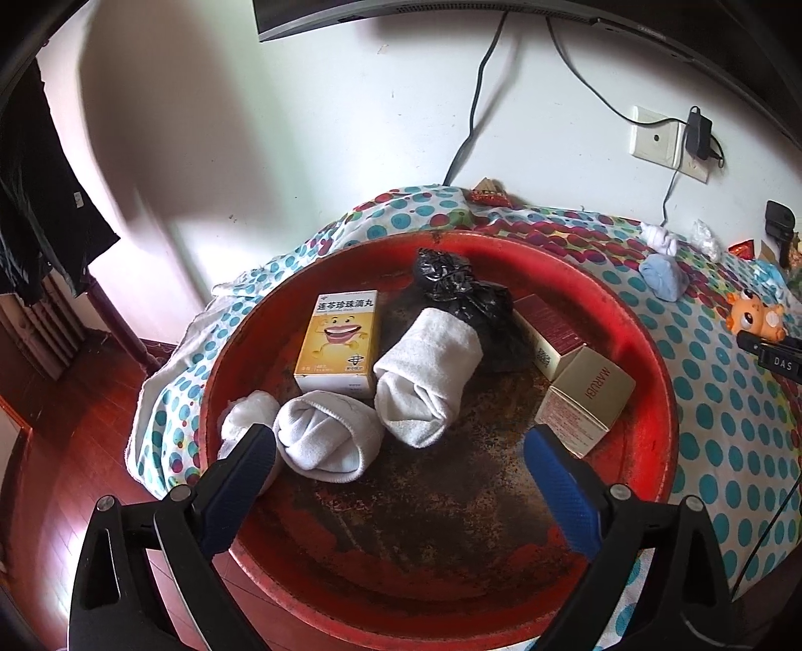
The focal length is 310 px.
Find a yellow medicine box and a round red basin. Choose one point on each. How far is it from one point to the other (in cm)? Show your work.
Yellow medicine box: pixel (341, 341), depth: about 21.4 cm
Round red basin: pixel (647, 351), depth: about 17.0 cm
Offset in the image plane: about 22.0 cm
Depth offset = 21.4 - 17.0 = 4.4 cm
Straight-line distance = sqrt(offset in the image plane^2 + depth offset^2) = sqrt(22.0^2 + 4.4^2) = 22.4 cm
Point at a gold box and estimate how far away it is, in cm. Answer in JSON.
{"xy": [587, 396], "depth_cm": 14.6}
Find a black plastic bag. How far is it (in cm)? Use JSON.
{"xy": [461, 291], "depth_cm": 20.6}
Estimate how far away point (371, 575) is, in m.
0.131
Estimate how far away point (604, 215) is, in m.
0.396
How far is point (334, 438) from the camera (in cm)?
15.1
